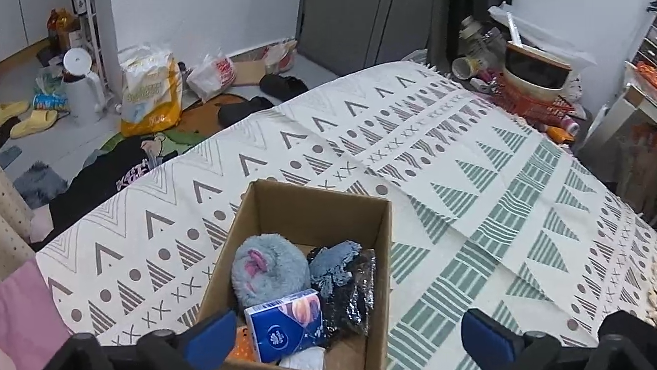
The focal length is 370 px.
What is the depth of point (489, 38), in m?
0.805
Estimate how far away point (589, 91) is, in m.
0.939
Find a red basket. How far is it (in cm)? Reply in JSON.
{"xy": [507, 95], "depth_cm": 74.5}
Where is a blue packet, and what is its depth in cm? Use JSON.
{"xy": [284, 326], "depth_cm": 31.1}
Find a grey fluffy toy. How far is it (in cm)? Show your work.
Location: (270, 269)
Edges: (231, 278), (303, 255)
Apparent size = sqrt((303 - 231)^2 + (278 - 255)^2) = 76 px
True size: about 7.5 cm
Depth = focal length * true size / apparent size = 370 * 7.5 / 76 = 36.5 cm
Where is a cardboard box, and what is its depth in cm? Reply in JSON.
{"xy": [311, 218], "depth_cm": 41.6}
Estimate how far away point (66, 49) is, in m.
1.345
